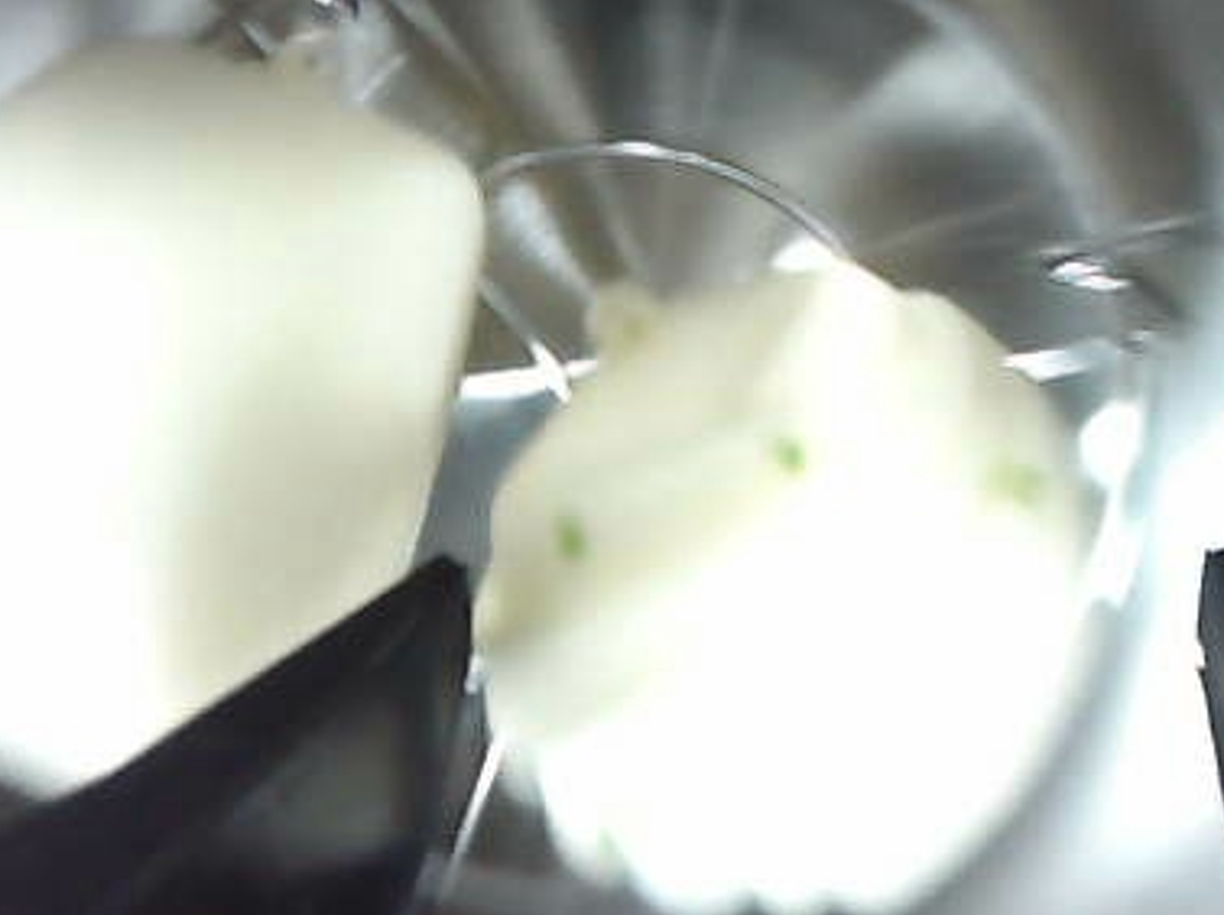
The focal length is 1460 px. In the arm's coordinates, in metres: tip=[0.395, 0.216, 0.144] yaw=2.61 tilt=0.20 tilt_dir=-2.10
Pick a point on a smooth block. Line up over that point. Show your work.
Smooth block: pixel (128, 387)
Spot straight below the gripper: (841, 541)
Error right in the picture ≈ -0.051 m
Error up in the picture ≈ 0.022 m
Picture right, in the arm's axes = (cos(yaw), sin(yaw)) = (cos(2.61), sin(2.61)) = (-0.862, 0.507)
Picture up, in the arm's axes = (-sin(yaw), cos(yaw)) = (-0.507, -0.862)
Move = error right × picture right + error up × picture up = -0.051 × (-0.862, 0.507) + 0.022 × (-0.507, -0.862) = (0.033, -0.045) m
Target = tip + move = (0.395, 0.216) + (0.033, -0.045) = (0.428, 0.171) m
Distance to move = √(0.033² + (-0.045)²) = 0.056 m
Lined up to begin with (within 0.02 m)? 0.056 ≥ 0.02, so no
